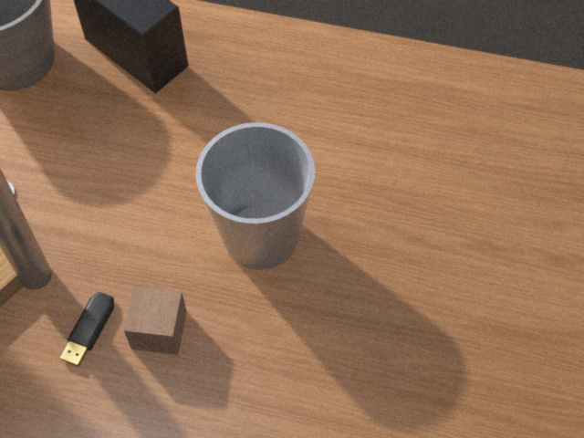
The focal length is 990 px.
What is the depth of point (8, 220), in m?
0.551
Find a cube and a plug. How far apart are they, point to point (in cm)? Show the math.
Cube: pixel (155, 320), depth ~ 58.1 cm
Plug: pixel (88, 328), depth ~ 60.3 cm
Gap in the image plane ~ 4.5 cm
Depth gap = 60.3 - 58.1 = 2.2 cm
Distance = sqrt(gap in the image plane**2 + depth gap**2) = sqrt(4.5**2 + 2.2**2) = 5.0 cm
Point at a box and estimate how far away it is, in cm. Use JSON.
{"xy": [137, 36], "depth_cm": 65.1}
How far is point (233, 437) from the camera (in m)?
0.576
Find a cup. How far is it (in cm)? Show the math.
Position in the image: (256, 189)
Edges: (233, 126), (292, 253)
Span in the image = sqrt((292 - 233)**2 + (253 - 126)**2) = 140 px
Physical span ~ 9.0 cm
Distance from the camera = focal length * physical span / span in the image = 990 * 9.0 / 140 = 63.6 cm
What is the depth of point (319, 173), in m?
0.664
